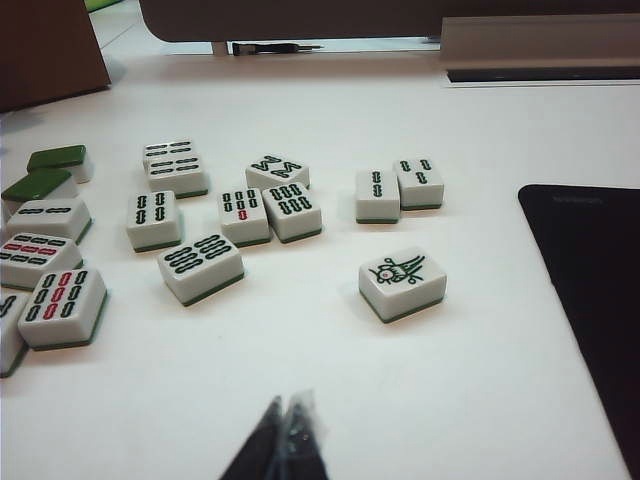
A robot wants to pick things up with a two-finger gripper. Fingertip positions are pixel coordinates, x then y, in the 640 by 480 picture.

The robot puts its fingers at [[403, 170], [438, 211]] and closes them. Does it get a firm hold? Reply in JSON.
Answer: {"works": true}

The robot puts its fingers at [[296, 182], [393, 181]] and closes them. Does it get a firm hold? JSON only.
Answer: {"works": false, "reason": "finger_hits_object"}

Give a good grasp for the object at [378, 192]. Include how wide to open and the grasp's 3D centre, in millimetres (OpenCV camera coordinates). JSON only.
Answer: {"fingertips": [[345, 201], [448, 194]], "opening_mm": 83, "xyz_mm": [55, -35, 364]}

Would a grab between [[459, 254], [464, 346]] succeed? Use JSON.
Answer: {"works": false, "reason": "slips"}

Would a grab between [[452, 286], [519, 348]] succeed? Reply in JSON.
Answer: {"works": false, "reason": "finger_hits_object"}

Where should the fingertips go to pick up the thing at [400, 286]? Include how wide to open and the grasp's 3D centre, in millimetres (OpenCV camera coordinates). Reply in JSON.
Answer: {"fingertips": [[330, 291], [471, 290]], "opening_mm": 86, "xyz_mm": [45, 31, 280]}

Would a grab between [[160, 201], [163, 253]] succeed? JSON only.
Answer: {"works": true}

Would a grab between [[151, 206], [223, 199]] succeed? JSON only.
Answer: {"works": false, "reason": "finger_hits_object"}

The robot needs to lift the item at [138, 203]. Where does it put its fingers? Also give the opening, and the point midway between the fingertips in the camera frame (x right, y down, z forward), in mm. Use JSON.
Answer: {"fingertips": [[117, 233], [195, 218]], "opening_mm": 57, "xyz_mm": [-130, -12, 346]}

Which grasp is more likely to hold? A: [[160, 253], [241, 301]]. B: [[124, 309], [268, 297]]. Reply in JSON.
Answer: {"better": "A", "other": "slips"}

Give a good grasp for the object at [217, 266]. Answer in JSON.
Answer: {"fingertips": [[134, 283], [269, 273]]}

